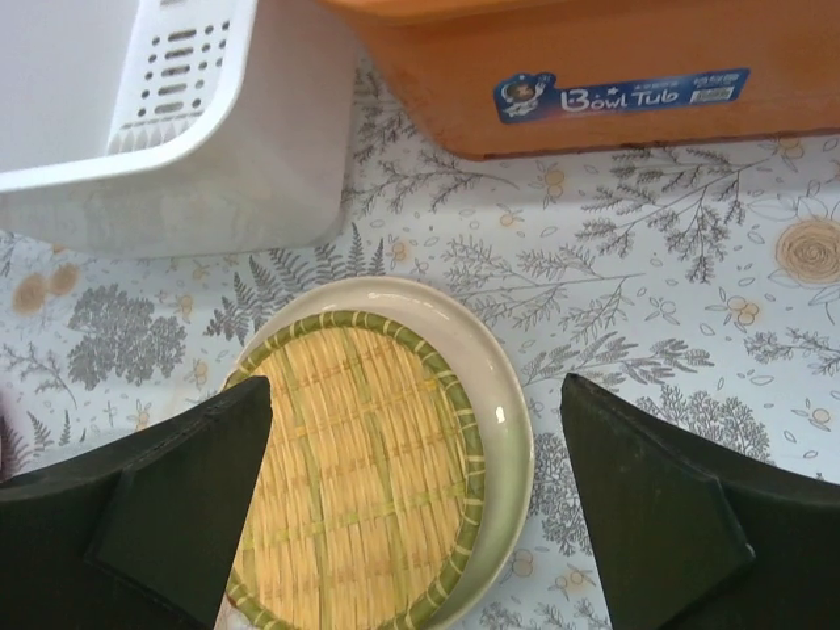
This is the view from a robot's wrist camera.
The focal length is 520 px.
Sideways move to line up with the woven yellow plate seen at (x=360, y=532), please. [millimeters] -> Left by 31 mm
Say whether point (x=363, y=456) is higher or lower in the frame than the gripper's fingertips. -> Lower
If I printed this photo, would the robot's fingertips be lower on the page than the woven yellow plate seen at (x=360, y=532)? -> No
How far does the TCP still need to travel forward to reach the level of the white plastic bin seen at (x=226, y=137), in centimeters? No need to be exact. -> 13 cm
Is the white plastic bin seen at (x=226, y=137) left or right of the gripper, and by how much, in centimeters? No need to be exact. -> Left by 9 cm
